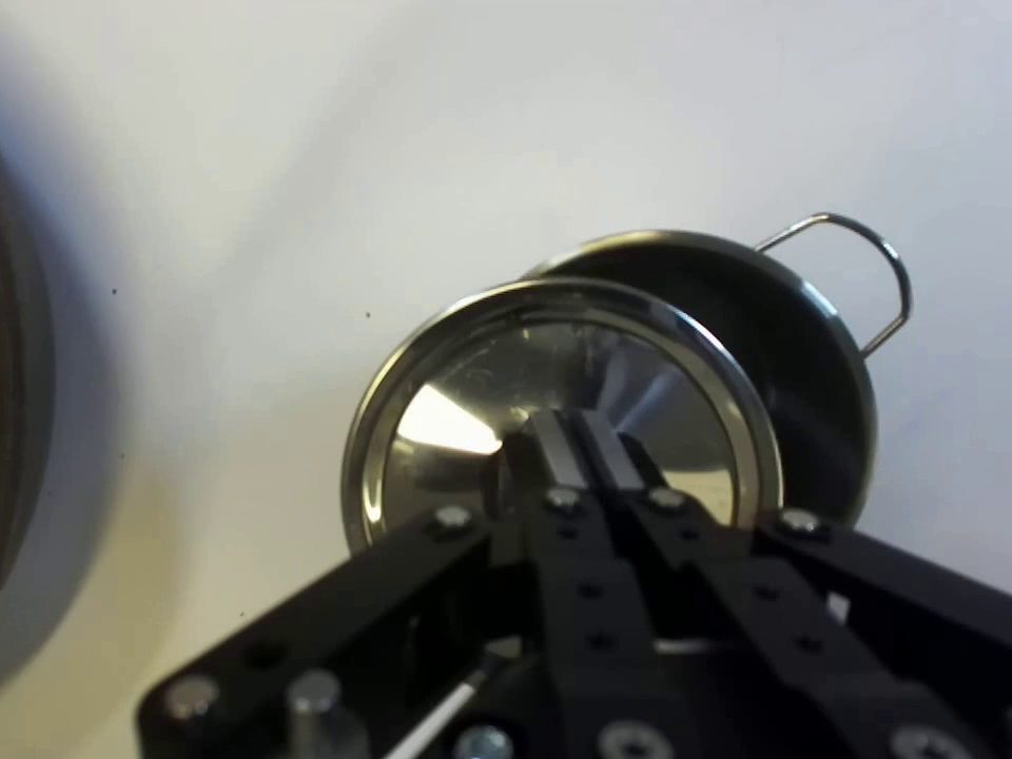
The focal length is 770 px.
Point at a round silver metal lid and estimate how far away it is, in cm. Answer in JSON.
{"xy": [569, 344], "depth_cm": 17.9}
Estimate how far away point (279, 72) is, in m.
0.254
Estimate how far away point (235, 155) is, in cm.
26.0
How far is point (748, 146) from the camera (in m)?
0.231
